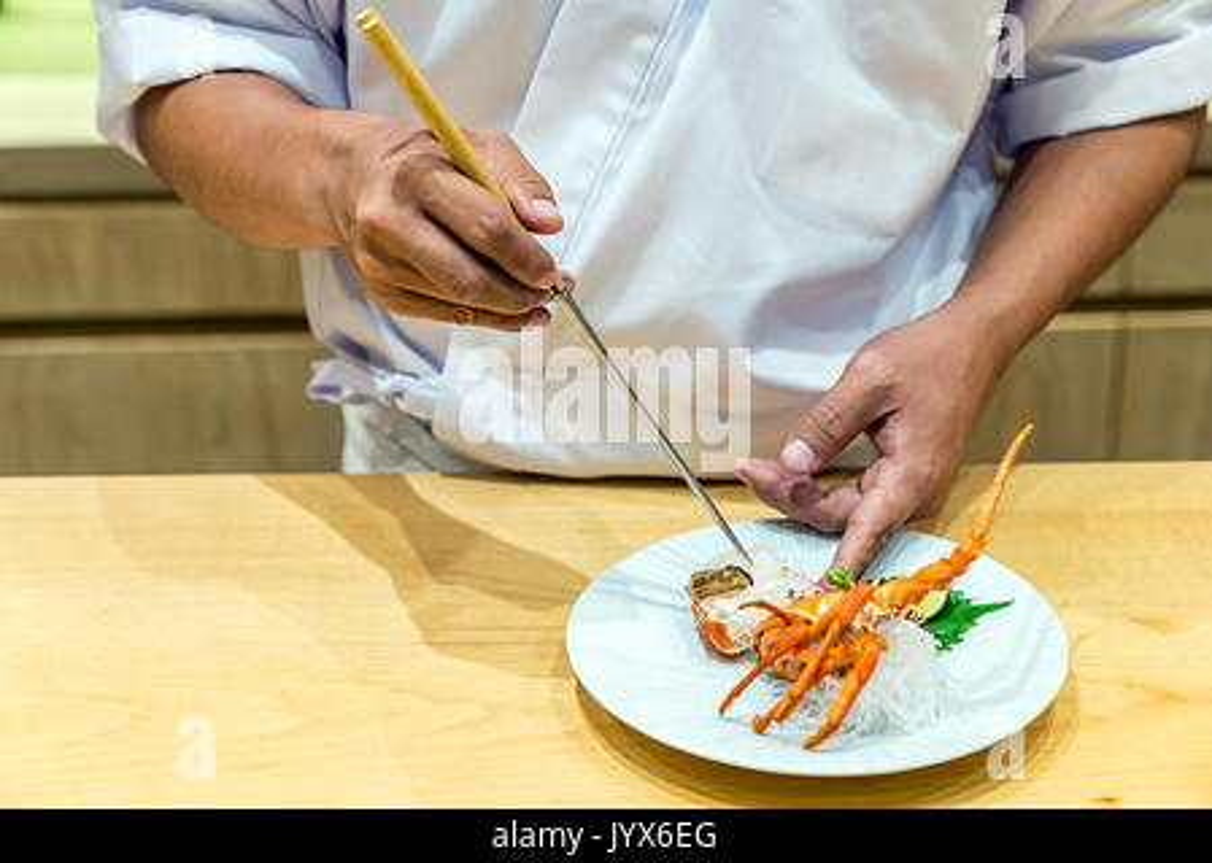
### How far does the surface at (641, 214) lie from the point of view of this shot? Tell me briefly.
130.3 centimeters from the camera.

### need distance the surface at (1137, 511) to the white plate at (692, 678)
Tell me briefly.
Approximately 34.1 centimeters.

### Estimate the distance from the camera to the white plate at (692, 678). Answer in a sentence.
I'd say 109.6 centimeters.

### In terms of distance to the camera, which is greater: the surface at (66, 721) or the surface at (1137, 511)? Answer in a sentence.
The surface at (1137, 511) is the farther one.

